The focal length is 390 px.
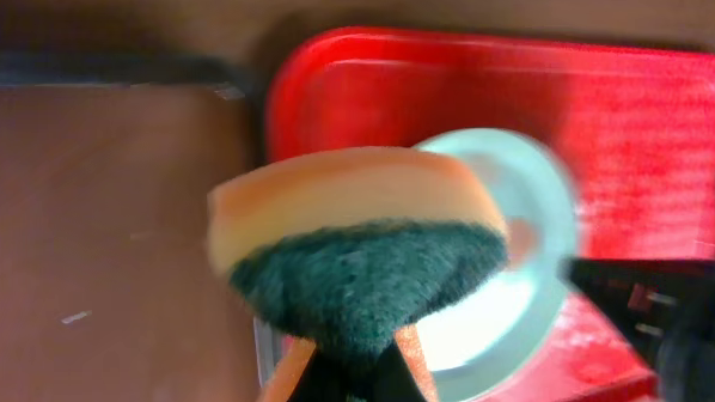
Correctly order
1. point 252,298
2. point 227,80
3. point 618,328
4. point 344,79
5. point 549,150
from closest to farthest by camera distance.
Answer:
point 252,298
point 227,80
point 344,79
point 618,328
point 549,150

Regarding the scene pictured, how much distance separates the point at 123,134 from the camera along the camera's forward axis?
18.8cm

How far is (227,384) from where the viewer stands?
0.227 m

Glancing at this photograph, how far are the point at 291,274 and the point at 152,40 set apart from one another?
6.80 inches

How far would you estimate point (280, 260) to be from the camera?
71mm

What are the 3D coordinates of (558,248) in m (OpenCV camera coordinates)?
(0.148, 0.035, 0.283)

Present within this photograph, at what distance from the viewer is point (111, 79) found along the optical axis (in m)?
0.181

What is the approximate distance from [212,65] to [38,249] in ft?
0.397

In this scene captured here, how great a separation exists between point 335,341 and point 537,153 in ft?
0.766

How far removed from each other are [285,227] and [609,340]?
365 mm

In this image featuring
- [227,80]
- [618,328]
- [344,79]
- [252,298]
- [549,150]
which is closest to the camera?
[252,298]

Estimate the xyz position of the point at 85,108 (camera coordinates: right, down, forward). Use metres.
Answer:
(-0.127, -0.043, 0.181)

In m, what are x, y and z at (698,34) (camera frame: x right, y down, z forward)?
(0.277, -0.135, 0.309)

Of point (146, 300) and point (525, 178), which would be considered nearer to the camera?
point (146, 300)

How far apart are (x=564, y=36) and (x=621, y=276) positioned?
167 mm

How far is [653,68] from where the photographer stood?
11.50 inches

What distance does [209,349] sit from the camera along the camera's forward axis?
0.220 metres

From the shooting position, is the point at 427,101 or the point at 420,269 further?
the point at 427,101

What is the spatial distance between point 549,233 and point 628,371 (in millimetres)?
182

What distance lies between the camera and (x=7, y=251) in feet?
0.595

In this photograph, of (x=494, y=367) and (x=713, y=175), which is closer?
(x=494, y=367)

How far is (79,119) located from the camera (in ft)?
0.595

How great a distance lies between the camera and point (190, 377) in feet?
0.720
